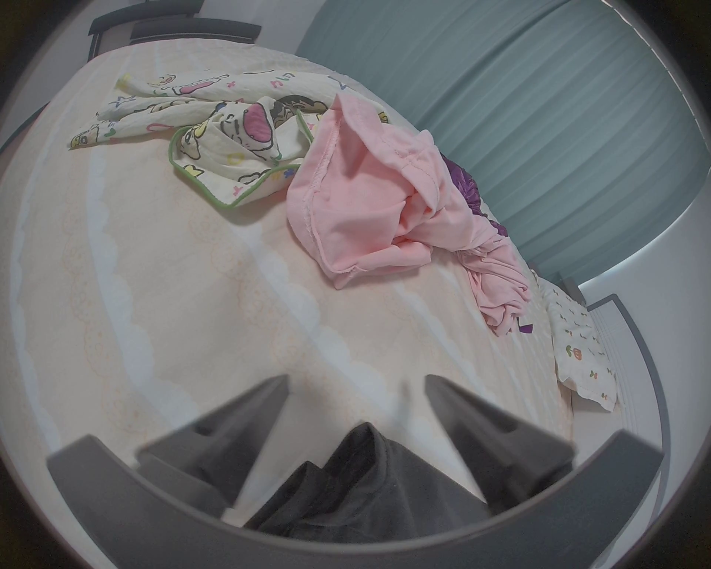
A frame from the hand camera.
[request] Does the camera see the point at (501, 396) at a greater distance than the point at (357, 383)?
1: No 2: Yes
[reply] 2
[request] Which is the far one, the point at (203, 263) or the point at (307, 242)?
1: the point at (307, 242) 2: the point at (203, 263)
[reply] 1
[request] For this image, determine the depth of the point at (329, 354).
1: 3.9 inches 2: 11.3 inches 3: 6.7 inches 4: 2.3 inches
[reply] 1
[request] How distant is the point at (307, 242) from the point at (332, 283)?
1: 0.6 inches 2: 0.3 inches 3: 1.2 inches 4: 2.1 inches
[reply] 3
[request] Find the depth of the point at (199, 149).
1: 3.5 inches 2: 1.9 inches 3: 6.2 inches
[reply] 1
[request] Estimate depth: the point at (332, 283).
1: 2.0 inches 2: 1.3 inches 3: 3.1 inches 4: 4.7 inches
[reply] 4
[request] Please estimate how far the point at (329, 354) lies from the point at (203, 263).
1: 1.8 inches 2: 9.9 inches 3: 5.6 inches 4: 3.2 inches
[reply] 4
